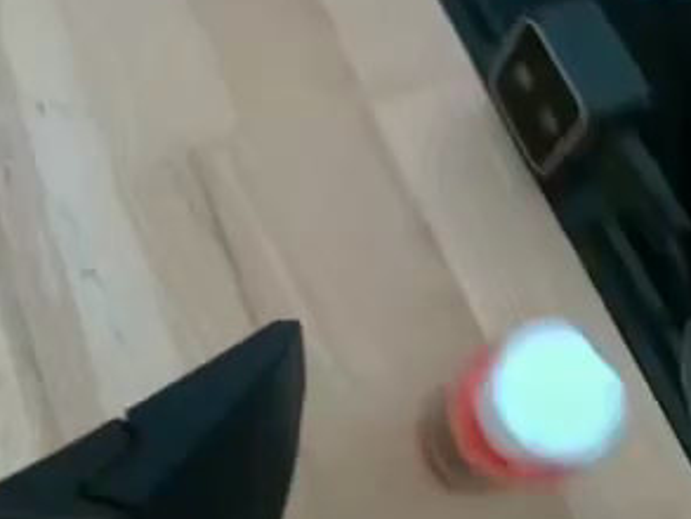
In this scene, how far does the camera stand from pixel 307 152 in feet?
0.925

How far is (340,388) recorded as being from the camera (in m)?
0.255

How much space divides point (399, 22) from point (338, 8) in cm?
2.5

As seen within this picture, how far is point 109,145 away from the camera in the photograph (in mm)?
278

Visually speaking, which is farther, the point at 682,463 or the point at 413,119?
the point at 413,119

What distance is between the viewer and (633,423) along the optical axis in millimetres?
256

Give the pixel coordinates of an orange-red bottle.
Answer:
(512, 414)

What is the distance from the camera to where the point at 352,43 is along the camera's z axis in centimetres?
29.8

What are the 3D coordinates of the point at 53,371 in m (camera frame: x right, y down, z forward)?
(-0.091, 0.035, 0.251)

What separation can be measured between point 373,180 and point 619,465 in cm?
13.0

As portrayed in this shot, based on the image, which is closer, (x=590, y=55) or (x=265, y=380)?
(x=265, y=380)

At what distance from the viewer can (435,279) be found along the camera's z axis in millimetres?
269

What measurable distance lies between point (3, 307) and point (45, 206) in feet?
0.120

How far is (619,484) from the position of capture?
250mm

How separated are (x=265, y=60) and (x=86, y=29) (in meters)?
0.068

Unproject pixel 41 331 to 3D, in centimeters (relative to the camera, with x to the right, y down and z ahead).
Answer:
(-9.6, 2.2, 25.5)

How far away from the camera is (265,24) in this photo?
0.299m
